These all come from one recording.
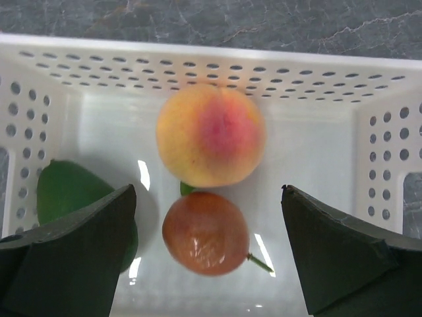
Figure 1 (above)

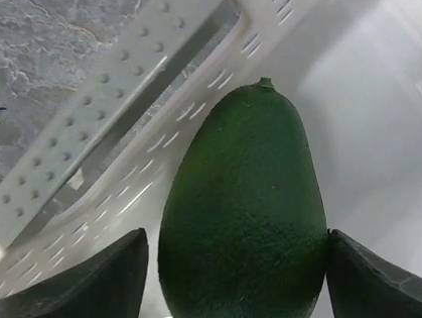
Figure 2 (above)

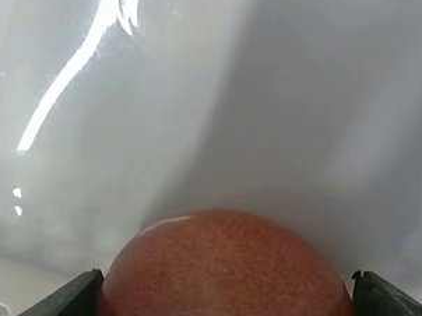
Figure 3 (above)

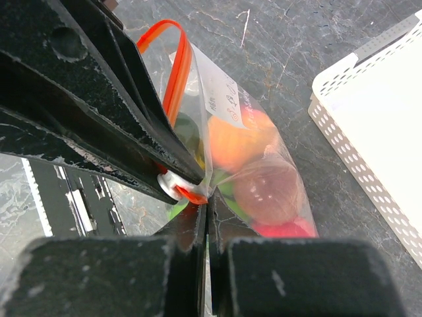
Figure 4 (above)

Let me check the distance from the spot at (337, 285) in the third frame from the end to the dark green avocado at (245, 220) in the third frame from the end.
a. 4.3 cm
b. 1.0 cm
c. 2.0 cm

a

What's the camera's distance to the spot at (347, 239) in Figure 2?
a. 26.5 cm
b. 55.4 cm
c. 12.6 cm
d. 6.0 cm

c

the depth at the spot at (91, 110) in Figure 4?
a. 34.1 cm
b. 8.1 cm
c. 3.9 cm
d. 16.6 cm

b

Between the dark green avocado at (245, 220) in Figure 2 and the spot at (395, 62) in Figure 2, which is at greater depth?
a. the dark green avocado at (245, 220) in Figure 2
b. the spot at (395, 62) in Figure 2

b

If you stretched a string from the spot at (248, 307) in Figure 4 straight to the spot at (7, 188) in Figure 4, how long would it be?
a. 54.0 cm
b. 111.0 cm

a

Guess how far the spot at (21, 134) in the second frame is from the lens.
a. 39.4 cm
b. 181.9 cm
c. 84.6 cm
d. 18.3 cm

d

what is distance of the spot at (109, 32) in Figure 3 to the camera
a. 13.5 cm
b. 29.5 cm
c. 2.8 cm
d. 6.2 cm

a

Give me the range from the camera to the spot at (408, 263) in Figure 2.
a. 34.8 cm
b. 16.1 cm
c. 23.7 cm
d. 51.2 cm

b

